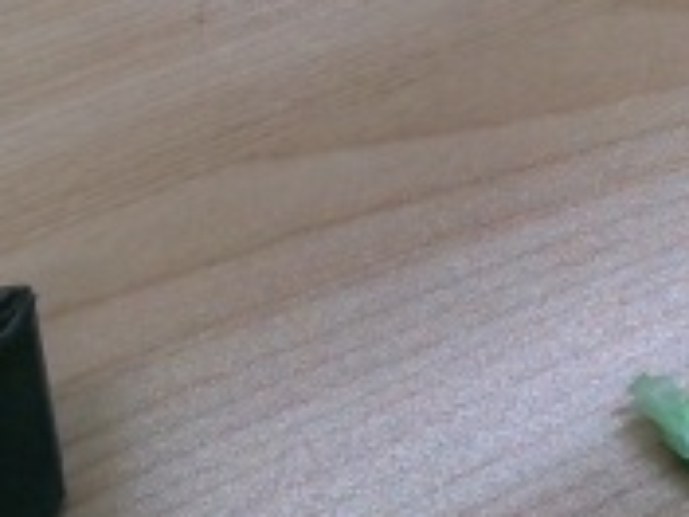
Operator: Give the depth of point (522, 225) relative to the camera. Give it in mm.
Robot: Its depth is about 108 mm.
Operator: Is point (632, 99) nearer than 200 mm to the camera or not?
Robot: yes
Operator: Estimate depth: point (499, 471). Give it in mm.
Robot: About 93 mm from the camera.
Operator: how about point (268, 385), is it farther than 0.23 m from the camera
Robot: no
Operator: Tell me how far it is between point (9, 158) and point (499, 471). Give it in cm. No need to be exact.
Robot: Best guess: 7 cm.
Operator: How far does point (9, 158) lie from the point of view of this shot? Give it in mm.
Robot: 116 mm from the camera.
